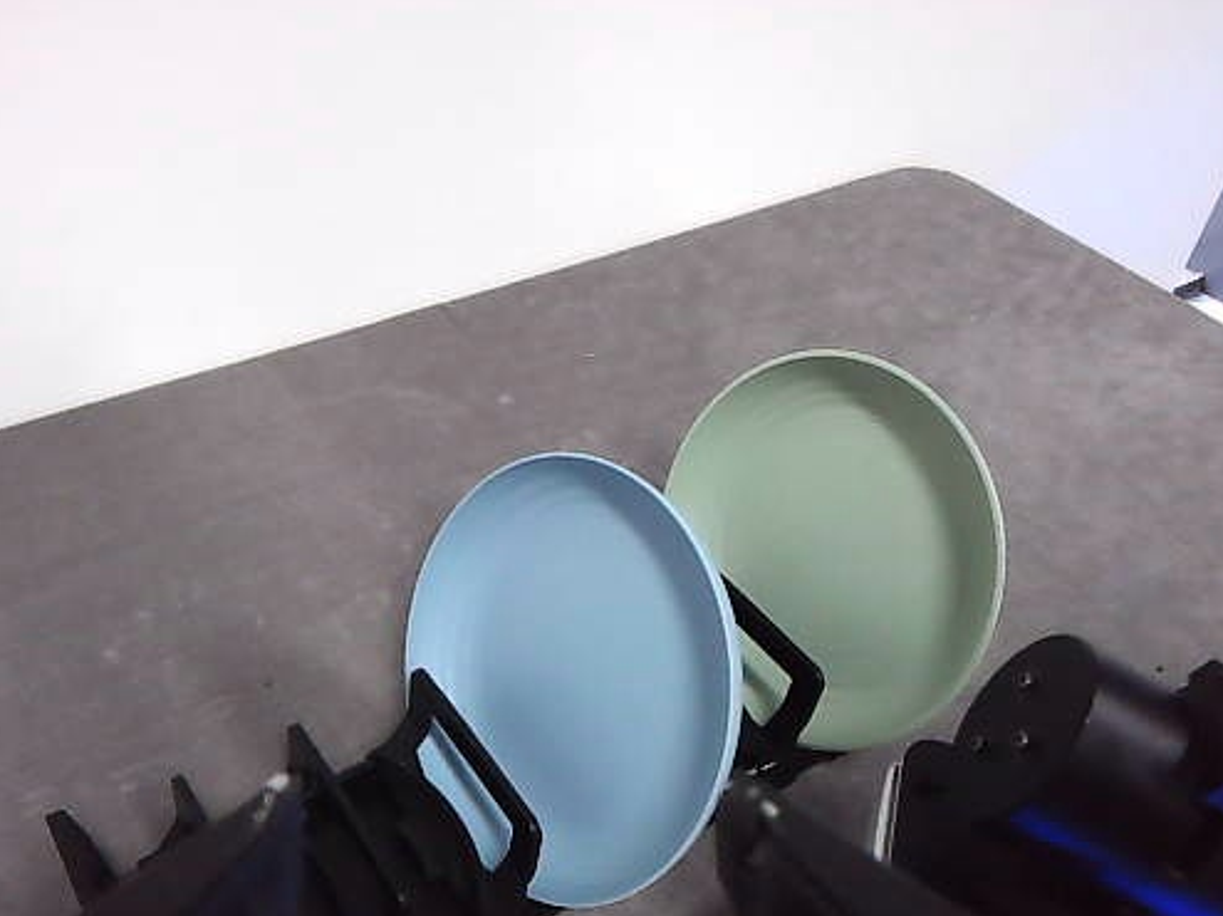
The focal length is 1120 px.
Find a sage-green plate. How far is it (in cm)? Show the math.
Position in the image: (855, 535)
Opposite edges: (766, 364), (945, 701)
Size in pixels = sqrt((945 - 766)^2 + (701 - 364)^2) = 382 px
True size: about 19.8 cm
Depth = focal length * true size / size in pixels = 1120 * 19.8 / 382 = 58.1 cm
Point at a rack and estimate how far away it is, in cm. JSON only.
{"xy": [370, 882], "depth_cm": 52.4}
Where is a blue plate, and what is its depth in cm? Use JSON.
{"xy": [573, 674], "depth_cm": 53.2}
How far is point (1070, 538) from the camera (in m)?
0.74
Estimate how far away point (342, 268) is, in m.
0.84
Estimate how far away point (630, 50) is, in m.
0.86
